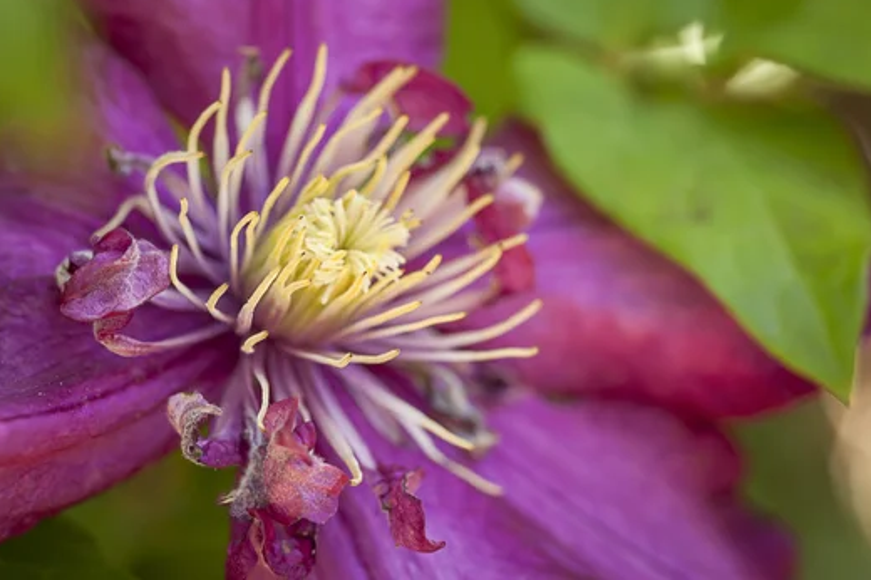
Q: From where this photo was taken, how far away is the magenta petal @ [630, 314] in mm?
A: 195
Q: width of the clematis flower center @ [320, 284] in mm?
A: 46
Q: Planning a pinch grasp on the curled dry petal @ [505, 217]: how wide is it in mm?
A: 6
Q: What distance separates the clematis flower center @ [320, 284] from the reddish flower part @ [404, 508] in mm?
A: 22
